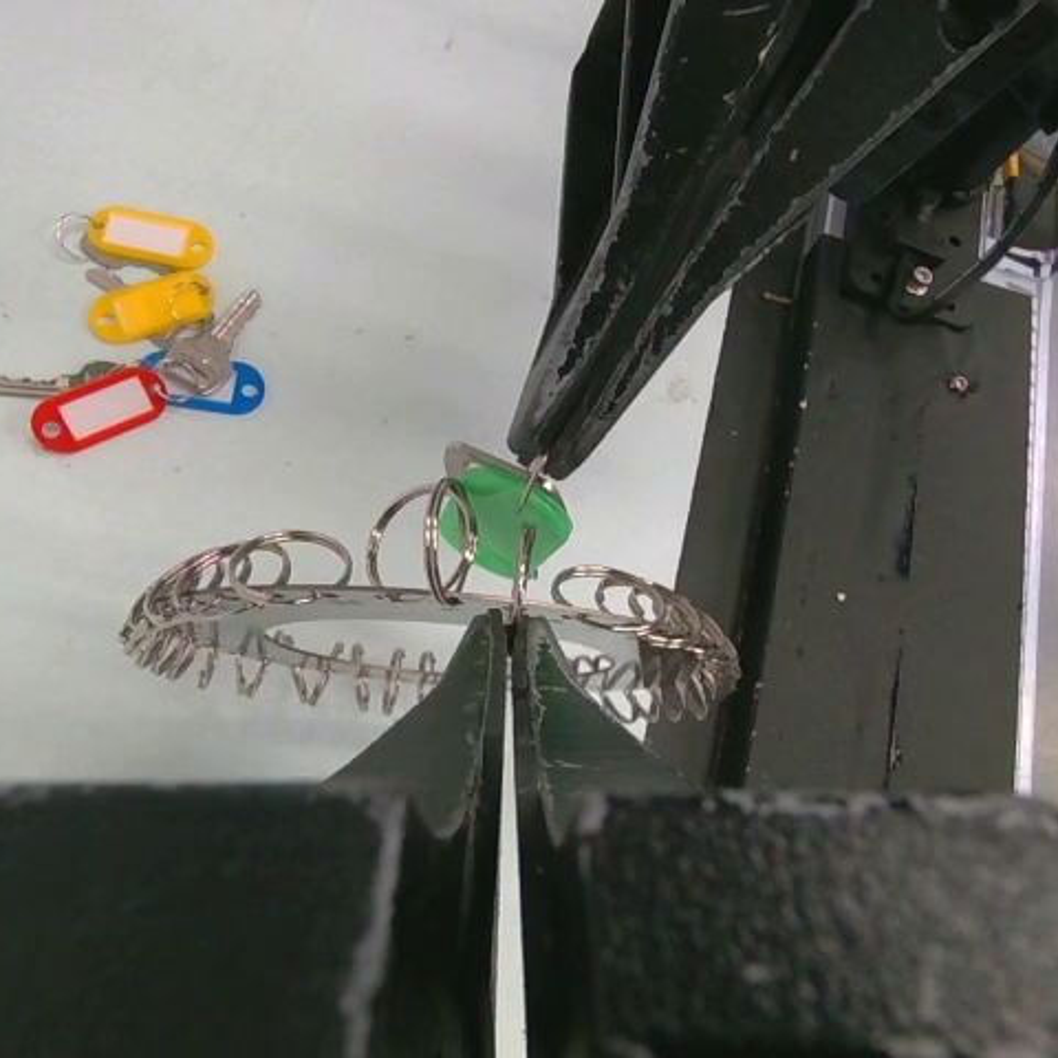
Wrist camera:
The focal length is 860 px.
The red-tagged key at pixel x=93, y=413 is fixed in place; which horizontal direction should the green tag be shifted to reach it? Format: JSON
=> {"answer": "left"}
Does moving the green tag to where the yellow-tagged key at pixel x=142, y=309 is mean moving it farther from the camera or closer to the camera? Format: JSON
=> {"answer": "farther"}
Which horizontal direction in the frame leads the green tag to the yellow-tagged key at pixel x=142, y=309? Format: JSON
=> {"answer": "left"}
